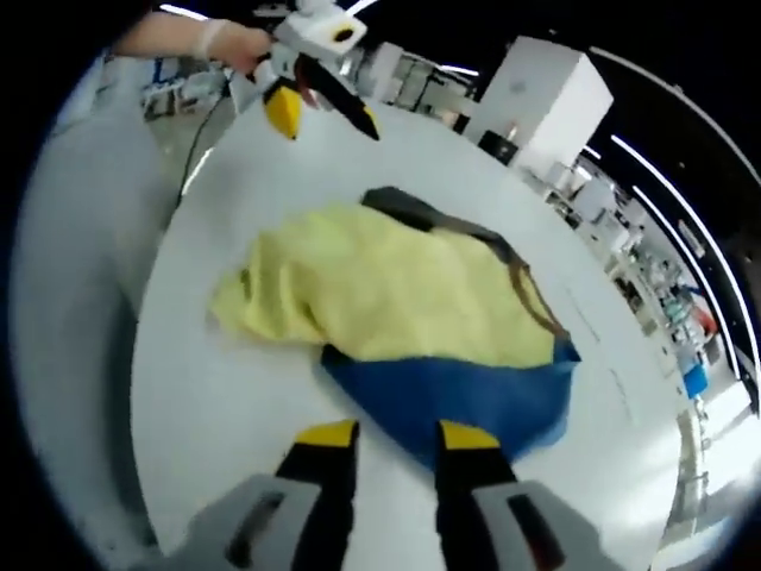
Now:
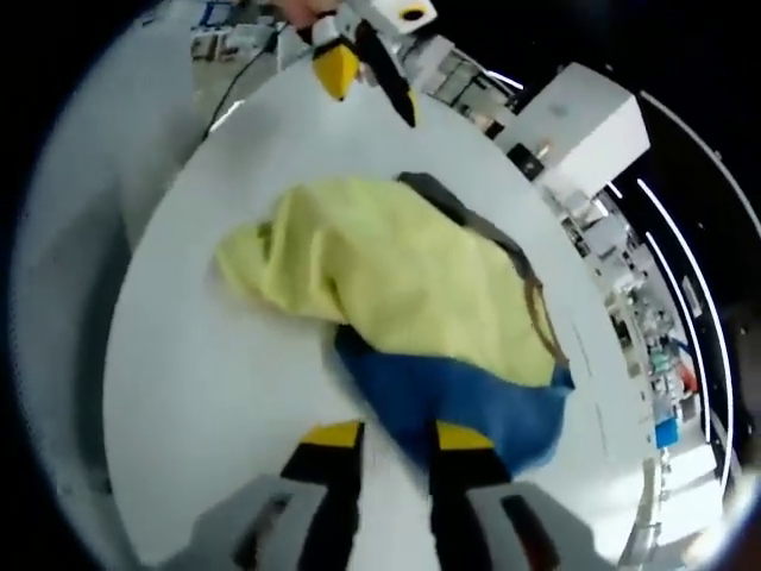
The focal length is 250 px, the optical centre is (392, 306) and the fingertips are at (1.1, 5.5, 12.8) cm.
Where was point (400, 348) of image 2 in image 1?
[380, 355]
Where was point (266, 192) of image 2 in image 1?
[243, 237]
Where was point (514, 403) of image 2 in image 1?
[511, 387]
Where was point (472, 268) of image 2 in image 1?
[447, 266]
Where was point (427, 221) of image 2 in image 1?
[390, 235]
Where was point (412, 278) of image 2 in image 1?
[382, 289]
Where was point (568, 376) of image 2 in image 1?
[572, 349]
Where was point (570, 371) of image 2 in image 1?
[572, 344]
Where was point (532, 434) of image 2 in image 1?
[535, 414]
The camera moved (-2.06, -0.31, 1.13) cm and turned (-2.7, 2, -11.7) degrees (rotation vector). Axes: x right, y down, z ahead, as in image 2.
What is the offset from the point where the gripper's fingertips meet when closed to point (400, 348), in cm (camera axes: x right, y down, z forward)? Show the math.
In image 1: (380, 355)
Lens distortion: small
With the camera's turn undone = (380, 355) rotated by (2.7, -2, 11.7) degrees = (363, 339)
Shift in x = 363 - 400 = -37 px
Pixels from centre = 363 - 392 = -29 px
Depth = (focal length * move right - pixels from centre * move ahead) / shift = (250 * (-2.06) - (-29) * 1.13) / (-37) = (-515 - (-32.77)) / (-37) = -482.23 / (-37) = 13.0 cm
Right of the camera = (x - centre x) * depth / focal length = (400 - 392) * 13.0 / 250 = 0.4 cm
Down from the camera = (y - centre y) * depth / focal length = (348 - 306) * 13.0 / 250 = 2.2 cm
Offset = (right, down, depth) - fingertips = (0.4, 2.2, 13.0) - (1.1, 5.5, 12.8) = (-0.7, -3.3, 0.2) cm
Between the fingers? no
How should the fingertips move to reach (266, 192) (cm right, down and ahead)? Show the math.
In image 1: (243, 237)
Lens distortion: too large to triangulate
Depth by eye: about 16.4 cm
Right of the camera: about -9.9 cm
Down from the camera: about -9.1 cm
Offset = (right, down, depth) - fingertips = (-9.9, -9.1, 16.4) - (1.1, 5.5, 12.8) = (-11.0, -14.6, 3.6) cm
Between the fingers? no
